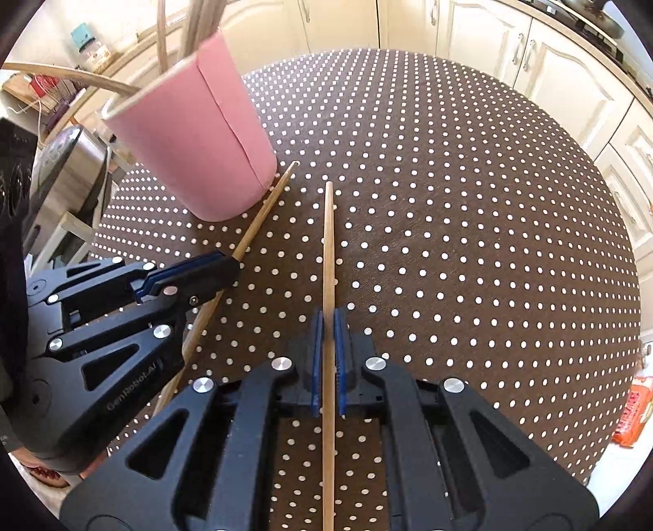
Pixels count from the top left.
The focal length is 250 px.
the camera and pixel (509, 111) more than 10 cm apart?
Yes
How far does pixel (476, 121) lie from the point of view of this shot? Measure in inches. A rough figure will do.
7 in
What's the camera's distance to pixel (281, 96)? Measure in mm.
212 mm
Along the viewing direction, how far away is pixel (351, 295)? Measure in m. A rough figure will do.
0.14 m
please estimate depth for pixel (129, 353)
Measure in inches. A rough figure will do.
3 in
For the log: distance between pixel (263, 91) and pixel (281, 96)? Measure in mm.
31 mm
